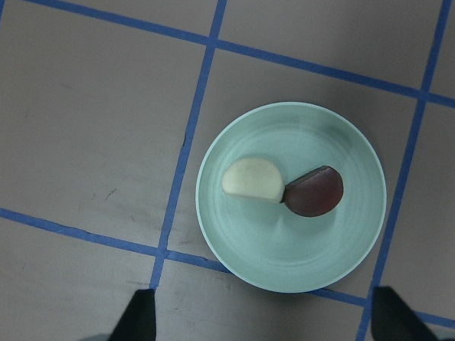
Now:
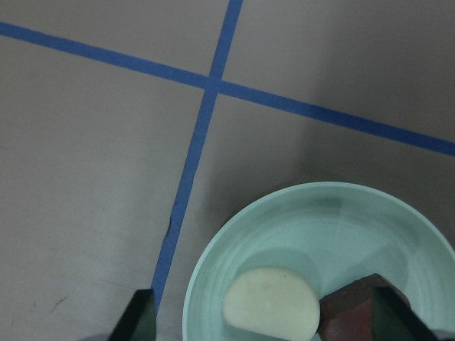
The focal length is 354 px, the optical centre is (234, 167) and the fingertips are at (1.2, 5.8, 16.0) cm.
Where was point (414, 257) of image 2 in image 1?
[349, 155]
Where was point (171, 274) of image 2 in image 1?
[187, 172]
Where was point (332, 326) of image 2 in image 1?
[293, 194]
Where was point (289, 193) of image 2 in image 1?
[264, 110]
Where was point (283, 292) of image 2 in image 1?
[259, 169]
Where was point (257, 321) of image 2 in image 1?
[243, 187]
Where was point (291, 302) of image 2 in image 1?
[264, 175]
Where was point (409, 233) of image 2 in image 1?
[344, 138]
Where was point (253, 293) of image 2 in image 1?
[241, 172]
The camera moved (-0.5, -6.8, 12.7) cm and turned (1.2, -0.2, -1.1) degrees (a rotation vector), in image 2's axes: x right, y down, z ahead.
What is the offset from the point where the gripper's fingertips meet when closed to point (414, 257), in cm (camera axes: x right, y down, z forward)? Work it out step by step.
Same point in image 1: (349, 155)
Lens distortion: small
Corrected for the turn = (349, 155) rotated by (-1.2, 0.2, 1.1) degrees = (350, 165)
Disparity in y = 165 - 257 = -92 px
Pixels from centre = 165 - 167 = -2 px
Depth = (focal length · move down - pixels from centre · move ahead) / disparity = (354 · (-6.8) - (-2) · 12.7) / (-92) = (-2407.2 - (-25.4)) / (-92) = -2381.8 / (-92) = 25.9 cm
Right of the camera = (x - centre x) · depth / focal length = (414 - 234) · 25.9 / 354 = 13.2 cm
Down from the camera = (y - centre y) · depth / focal length = (257 - 167) · 25.9 / 354 = 6.6 cm
Offset = (right, down, depth) - fingertips = (13.2, 6.6, 25.9) - (1.2, 5.8, 16.0) = (12.0, 0.8, 9.9) cm
If I closed now, would that point be between the fingertips? no
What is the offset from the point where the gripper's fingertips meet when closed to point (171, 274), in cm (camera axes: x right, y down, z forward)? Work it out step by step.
Same point in image 1: (187, 172)
Lens distortion: small
Corrected for the turn = (187, 172) rotated by (-1.2, 0.2, 1.1) degrees = (188, 179)
Disparity in y = 179 - 274 = -95 px
Pixels from centre = 179 - 167 = 12 px
Depth = (focal length · move down - pixels from centre · move ahead) / disparity = (354 · (-6.8) - 12 · 12.7) / (-95) = (-2407.2 - 152.4) / (-95) = -2559.6 / (-95) = 26.9 cm
Right of the camera = (x - centre x) · depth / focal length = (171 - 234) · 26.9 / 354 = -4.8 cm
Down from the camera = (y - centre y) · depth / focal length = (274 - 167) · 26.9 / 354 = 8.1 cm
Offset = (right, down, depth) - fingertips = (-4.8, 8.1, 26.9) - (1.2, 5.8, 16.0) = (-6.0, 2.3, 10.9) cm
If I closed now, would that point be between the fingertips? no
